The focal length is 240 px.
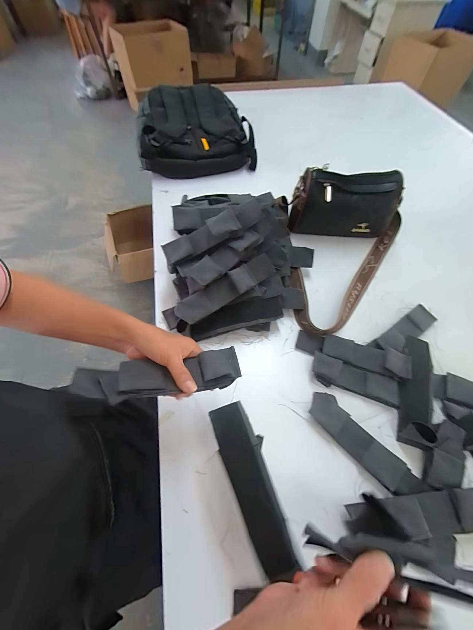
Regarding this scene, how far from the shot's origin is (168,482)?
14.25 inches

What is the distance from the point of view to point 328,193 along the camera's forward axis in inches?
21.40

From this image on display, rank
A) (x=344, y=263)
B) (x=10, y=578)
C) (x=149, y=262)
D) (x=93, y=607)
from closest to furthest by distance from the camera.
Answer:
(x=10, y=578)
(x=93, y=607)
(x=344, y=263)
(x=149, y=262)

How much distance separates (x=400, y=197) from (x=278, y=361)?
1.561 feet

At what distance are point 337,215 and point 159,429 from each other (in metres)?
0.59

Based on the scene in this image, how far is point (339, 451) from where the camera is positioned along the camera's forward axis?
1.235 ft

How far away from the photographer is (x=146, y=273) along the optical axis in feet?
4.74

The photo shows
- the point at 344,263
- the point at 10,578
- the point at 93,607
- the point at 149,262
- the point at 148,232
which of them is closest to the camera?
the point at 10,578

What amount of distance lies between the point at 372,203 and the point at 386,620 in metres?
0.64

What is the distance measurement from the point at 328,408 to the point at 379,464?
9.8 cm

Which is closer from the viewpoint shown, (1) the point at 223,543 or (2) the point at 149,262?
(1) the point at 223,543

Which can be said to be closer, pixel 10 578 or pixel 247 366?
pixel 10 578

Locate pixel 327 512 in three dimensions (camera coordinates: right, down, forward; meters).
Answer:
(0.127, 0.275, 0.341)

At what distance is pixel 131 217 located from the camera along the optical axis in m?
1.59

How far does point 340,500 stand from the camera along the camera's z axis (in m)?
0.35

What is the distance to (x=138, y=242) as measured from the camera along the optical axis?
68.03 inches

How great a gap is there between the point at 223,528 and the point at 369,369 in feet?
1.14

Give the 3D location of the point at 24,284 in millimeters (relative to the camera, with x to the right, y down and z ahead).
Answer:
(-268, -38, 310)

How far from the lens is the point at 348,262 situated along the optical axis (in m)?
0.61

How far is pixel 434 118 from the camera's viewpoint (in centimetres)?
104.1

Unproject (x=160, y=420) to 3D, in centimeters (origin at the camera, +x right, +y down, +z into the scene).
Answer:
(-12.6, 17.3, 40.2)

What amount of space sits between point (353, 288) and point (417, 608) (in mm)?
483

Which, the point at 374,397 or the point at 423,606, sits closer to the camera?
the point at 423,606
